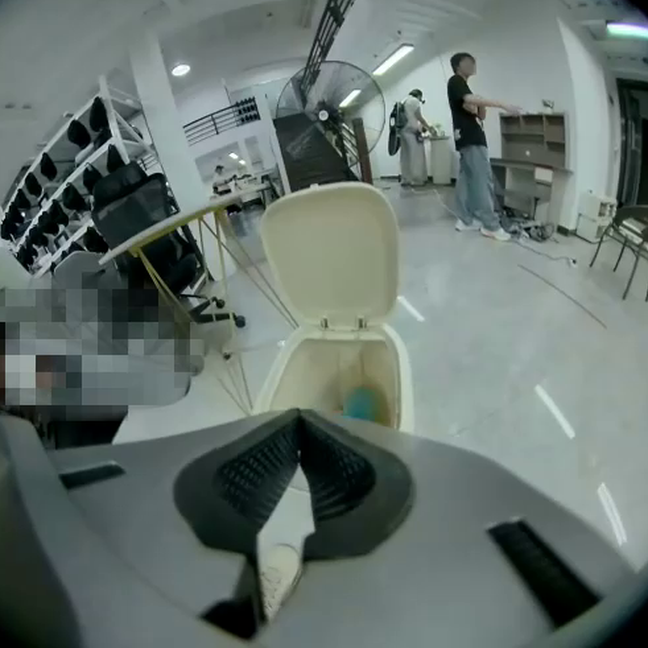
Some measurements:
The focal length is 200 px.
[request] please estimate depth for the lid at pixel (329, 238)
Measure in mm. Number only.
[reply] 257
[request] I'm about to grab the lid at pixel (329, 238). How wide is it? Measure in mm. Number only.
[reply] 186
